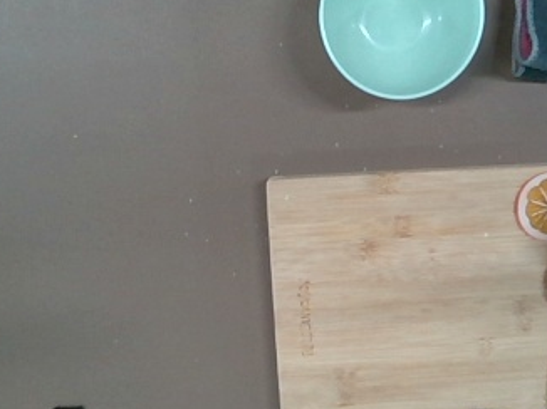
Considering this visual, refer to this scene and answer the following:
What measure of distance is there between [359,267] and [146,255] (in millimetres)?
181

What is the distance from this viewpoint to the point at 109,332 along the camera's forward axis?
0.58 m

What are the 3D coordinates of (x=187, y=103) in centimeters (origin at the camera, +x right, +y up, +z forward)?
(-6.9, 8.3, 53.4)

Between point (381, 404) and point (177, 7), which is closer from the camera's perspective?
point (177, 7)

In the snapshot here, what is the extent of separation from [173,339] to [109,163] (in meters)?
0.16

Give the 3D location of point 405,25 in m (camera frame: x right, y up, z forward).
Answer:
(0.103, 0.140, 0.499)

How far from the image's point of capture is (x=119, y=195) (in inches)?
21.77

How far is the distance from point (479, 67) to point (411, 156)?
0.09 m

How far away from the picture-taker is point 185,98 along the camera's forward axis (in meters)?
0.53

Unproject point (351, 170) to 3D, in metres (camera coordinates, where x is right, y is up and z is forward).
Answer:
(0.065, 0.029, 0.538)

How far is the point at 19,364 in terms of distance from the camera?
0.59 m

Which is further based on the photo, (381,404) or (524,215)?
(381,404)

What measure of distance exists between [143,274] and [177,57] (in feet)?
0.60

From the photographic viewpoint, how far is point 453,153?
53.0 cm

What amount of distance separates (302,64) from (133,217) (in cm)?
19.0

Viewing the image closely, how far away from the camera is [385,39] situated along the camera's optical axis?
19.80 inches

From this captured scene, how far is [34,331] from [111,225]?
0.390 feet

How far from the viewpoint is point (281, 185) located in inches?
20.88

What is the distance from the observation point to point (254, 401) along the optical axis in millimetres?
586

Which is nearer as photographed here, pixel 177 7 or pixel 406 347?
pixel 177 7

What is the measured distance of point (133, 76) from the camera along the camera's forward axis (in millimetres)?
532
